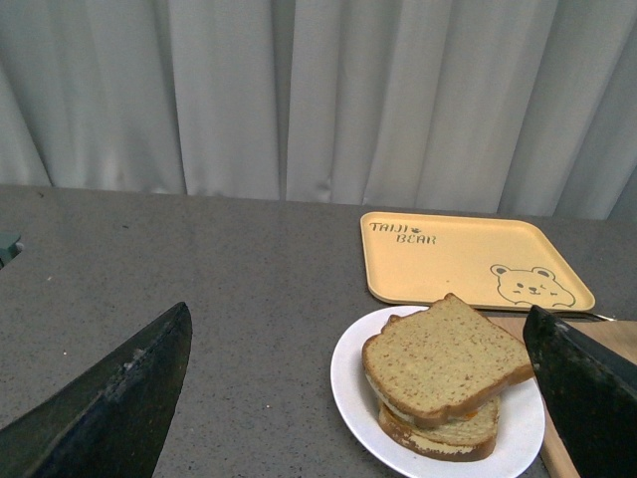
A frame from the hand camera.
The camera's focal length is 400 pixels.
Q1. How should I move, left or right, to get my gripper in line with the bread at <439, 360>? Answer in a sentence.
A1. The bread at <439, 360> lies to the gripper's right.

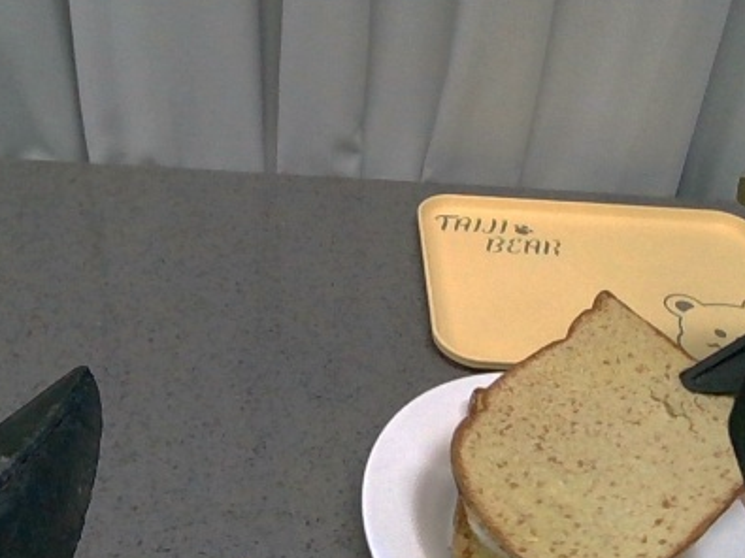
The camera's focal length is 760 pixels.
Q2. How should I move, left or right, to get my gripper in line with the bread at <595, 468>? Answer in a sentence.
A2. The bread at <595, 468> lies to the gripper's right.

